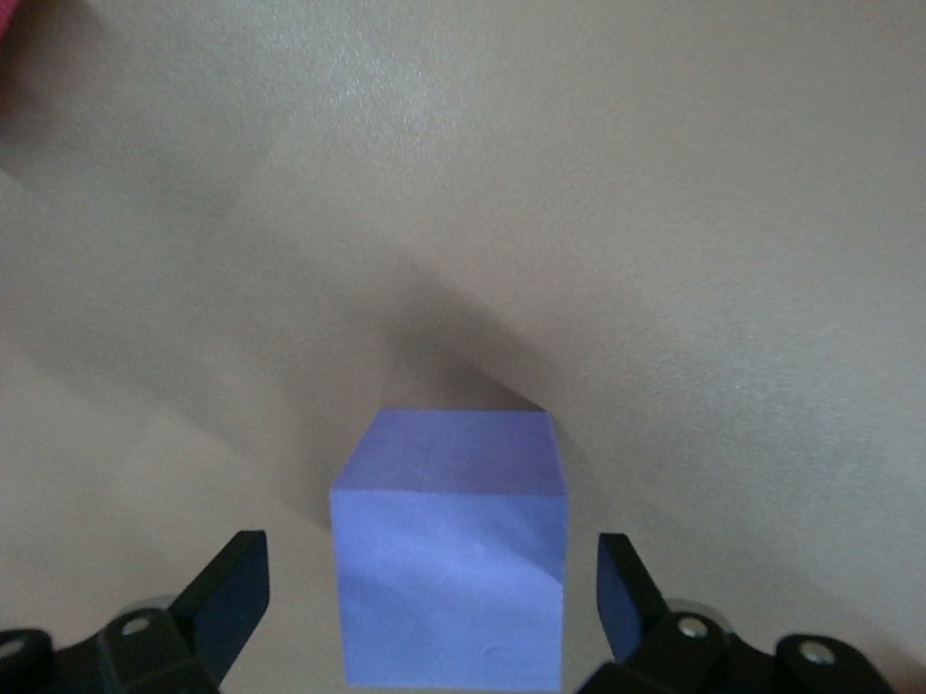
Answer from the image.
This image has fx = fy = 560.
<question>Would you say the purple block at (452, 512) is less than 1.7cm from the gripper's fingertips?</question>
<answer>No.</answer>
